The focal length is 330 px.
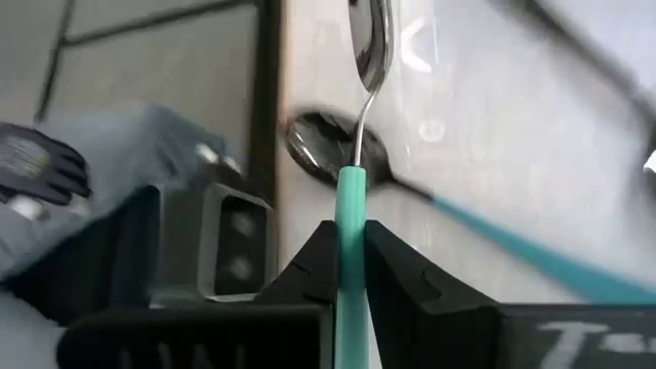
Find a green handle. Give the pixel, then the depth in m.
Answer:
[543, 261], 0.128 m

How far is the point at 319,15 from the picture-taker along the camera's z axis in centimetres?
19.2

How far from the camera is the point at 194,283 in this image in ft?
0.38

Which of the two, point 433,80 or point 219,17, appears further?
point 219,17

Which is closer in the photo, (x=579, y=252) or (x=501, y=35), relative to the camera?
(x=579, y=252)

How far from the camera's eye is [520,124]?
5.64 inches

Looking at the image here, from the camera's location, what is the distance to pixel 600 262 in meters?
0.12

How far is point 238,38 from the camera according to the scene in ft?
0.67

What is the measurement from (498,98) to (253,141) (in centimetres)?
12.1

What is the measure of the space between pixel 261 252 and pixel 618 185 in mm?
144

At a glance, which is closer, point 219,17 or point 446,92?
point 446,92

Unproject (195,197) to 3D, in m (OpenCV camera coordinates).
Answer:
(-0.049, 0.005, 0.125)

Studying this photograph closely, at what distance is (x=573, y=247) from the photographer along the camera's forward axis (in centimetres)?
12.6

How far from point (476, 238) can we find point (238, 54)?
0.541ft

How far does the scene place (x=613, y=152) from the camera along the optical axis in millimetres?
130

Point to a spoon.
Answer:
(354,155)

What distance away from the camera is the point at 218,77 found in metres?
0.20

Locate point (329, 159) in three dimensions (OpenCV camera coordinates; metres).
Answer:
(0.001, -0.012, 0.158)

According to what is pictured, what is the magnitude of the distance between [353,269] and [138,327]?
68 mm
